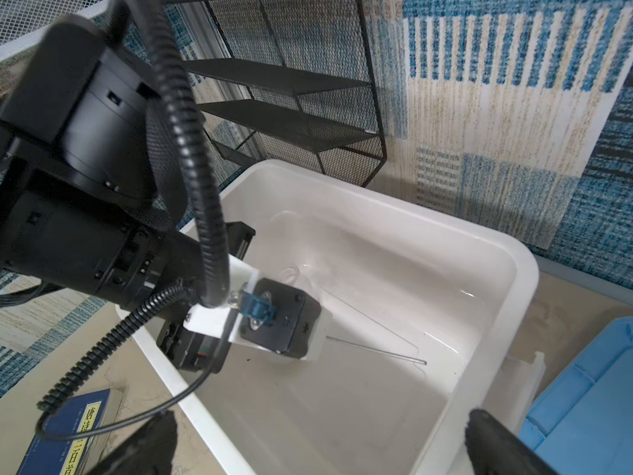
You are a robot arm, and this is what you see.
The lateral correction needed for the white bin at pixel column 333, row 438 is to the right.
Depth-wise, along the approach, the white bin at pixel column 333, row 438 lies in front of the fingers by 0.151 meters.
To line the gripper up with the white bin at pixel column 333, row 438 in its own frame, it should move 0.016 meters to the right and 0.225 meters down.
